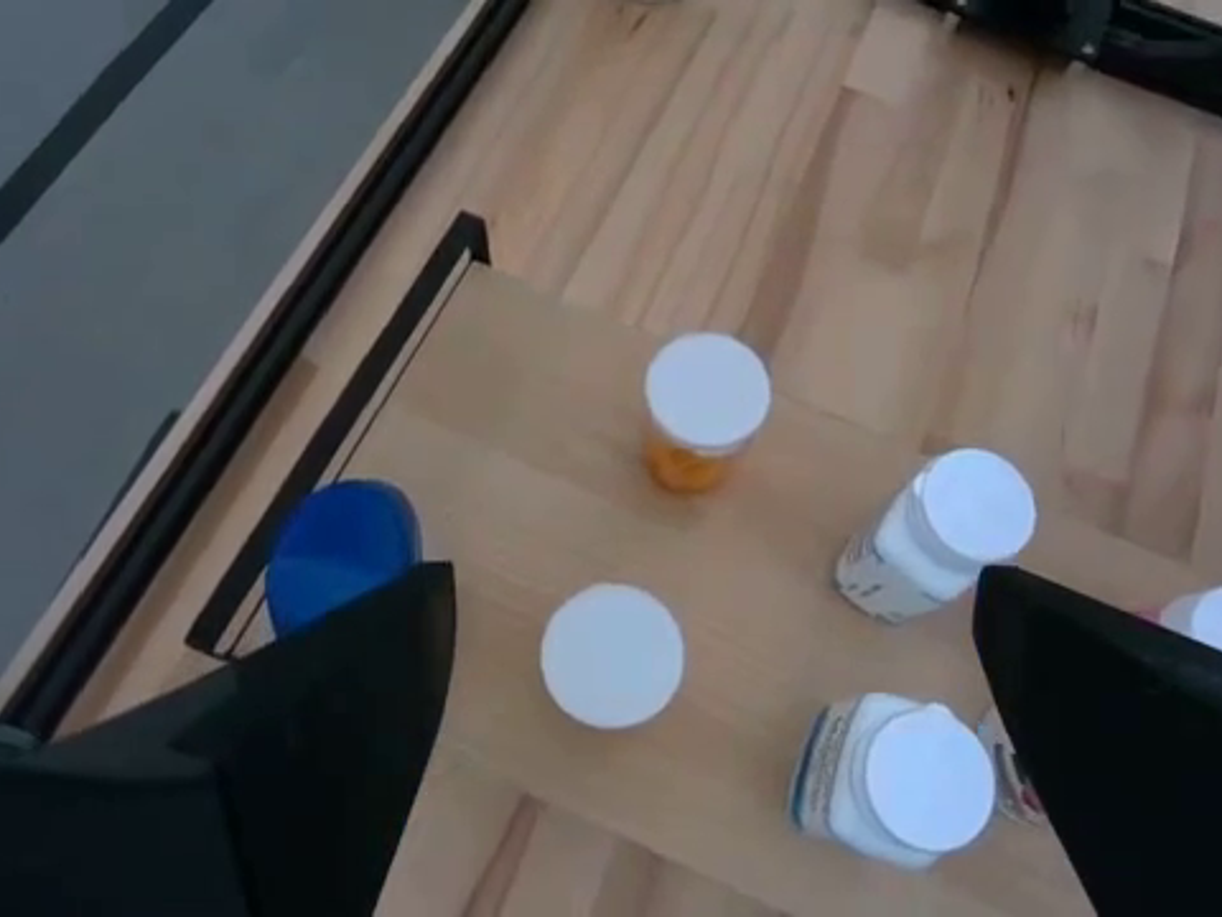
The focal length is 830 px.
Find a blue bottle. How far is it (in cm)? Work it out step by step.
Location: (350, 538)
Endpoints: (266, 581), (411, 506)
Apparent span = sqrt((411 - 266)^2 + (581 - 506)^2) = 163 px
Actual span: about 4.4 cm
Distance = focal length * actual span / apparent span = 830 * 4.4 / 163 = 22.4 cm
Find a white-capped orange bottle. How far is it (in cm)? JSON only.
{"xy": [706, 373], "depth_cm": 30.0}
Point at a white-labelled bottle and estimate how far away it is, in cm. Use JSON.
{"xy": [953, 526], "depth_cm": 27.6}
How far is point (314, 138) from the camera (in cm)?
159.1
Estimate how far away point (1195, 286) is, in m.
0.607
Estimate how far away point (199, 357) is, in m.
1.397
